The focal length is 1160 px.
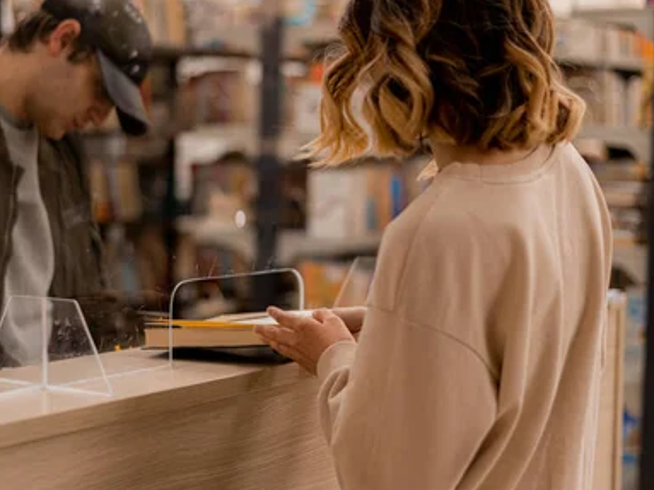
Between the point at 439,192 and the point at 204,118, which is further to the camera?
the point at 204,118

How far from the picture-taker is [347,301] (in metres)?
1.88

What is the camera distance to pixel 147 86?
2465 millimetres

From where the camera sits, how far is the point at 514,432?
1317 millimetres

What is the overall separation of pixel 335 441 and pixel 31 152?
98cm

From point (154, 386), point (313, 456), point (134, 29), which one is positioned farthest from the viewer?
point (134, 29)

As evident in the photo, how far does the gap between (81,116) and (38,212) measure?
22 cm

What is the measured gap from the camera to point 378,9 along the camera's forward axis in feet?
4.20

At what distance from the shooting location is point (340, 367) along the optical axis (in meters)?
1.39

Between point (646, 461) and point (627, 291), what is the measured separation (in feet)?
2.12

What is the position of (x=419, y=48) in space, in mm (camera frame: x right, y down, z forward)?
(101, -215, 1273)

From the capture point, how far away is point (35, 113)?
6.67ft

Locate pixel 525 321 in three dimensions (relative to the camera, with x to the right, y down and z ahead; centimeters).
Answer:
(21, 8, 124)

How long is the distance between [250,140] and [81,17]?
87.4 inches

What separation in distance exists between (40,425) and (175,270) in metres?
0.53

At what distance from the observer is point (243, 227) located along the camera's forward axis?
2595 mm

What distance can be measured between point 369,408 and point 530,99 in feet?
1.23

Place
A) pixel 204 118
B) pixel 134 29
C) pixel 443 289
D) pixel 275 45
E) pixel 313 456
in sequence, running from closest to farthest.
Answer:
pixel 443 289, pixel 313 456, pixel 134 29, pixel 204 118, pixel 275 45

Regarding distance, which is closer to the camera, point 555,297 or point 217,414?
point 555,297

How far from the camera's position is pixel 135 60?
2157 mm

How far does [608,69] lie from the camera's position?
19.2 ft

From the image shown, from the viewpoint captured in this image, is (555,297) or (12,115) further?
(12,115)

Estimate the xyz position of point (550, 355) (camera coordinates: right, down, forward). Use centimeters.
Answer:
(25, 12, 130)
